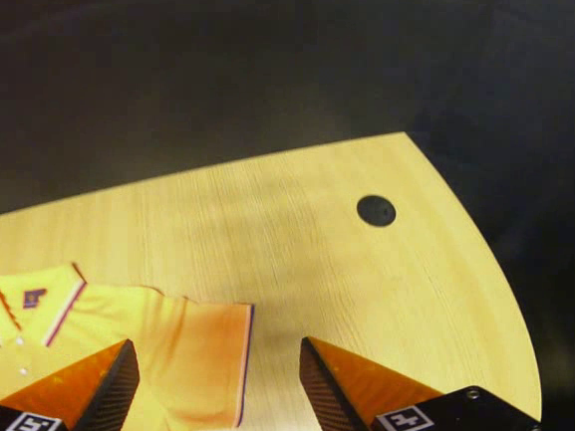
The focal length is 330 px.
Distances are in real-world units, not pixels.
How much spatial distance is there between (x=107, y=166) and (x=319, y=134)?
1.017ft

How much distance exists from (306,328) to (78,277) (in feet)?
0.909

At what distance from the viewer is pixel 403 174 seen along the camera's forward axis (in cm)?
46.8

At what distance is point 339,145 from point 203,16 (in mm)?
321

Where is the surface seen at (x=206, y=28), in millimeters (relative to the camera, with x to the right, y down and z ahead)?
(-64, -199, 246)

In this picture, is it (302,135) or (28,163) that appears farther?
(302,135)

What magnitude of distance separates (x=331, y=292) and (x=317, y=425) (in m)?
0.163

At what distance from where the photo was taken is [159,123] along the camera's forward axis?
345 mm

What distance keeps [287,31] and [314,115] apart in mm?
154

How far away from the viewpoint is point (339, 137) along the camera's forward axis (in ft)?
1.587

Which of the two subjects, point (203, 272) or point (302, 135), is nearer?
point (203, 272)

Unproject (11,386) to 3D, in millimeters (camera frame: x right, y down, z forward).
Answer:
(-297, 236, 213)

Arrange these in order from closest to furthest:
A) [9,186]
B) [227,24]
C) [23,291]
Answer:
1. [227,24]
2. [23,291]
3. [9,186]

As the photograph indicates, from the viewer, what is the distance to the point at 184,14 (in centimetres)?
22.4

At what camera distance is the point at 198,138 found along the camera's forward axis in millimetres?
393

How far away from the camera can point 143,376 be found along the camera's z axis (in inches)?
10.39

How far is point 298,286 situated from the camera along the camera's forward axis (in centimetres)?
34.7

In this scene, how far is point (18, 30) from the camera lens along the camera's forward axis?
16.1cm

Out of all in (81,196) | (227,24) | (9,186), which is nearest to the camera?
(227,24)

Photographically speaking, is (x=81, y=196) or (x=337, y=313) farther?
(x=81, y=196)

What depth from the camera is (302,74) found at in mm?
336

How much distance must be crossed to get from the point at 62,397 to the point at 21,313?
13.13 inches

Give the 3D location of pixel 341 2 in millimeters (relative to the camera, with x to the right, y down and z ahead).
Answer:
(72, -240, 256)
